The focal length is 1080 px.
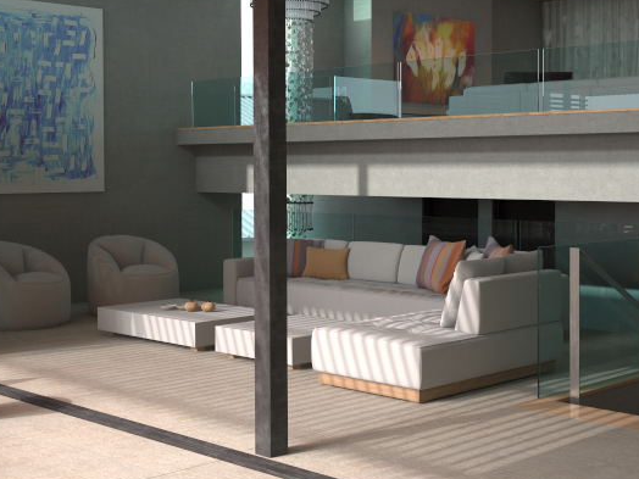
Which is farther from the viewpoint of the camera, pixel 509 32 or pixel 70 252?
pixel 509 32

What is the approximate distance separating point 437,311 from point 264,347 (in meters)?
2.80

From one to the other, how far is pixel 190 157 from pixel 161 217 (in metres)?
0.83

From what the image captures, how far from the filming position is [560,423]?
628 cm

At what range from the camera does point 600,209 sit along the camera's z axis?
1100cm

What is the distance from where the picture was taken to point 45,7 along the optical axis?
11.7 metres

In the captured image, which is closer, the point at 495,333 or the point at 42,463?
the point at 42,463

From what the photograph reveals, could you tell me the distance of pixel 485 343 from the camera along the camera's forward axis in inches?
283

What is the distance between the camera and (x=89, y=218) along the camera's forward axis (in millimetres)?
12192

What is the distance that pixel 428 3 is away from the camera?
1521cm

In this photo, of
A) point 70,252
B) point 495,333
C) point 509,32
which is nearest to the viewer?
point 495,333

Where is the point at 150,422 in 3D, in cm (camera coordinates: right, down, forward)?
(-99, 107, 646)

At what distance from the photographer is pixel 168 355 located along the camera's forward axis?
8.73 meters

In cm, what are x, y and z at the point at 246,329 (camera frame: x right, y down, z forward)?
(-55, 69, 838)

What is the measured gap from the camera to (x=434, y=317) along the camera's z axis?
7837 millimetres

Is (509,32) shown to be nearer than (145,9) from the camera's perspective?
No

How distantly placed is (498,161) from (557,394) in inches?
129

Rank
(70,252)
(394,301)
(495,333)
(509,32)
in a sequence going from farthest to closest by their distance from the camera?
1. (509,32)
2. (70,252)
3. (394,301)
4. (495,333)

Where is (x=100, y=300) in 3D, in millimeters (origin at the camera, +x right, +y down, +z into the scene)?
(-2180, 603, 10924)

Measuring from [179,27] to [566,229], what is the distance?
5.52 m

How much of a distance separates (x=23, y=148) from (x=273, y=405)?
686 cm

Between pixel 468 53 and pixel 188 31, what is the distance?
15.6 feet

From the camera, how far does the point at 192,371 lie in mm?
8045
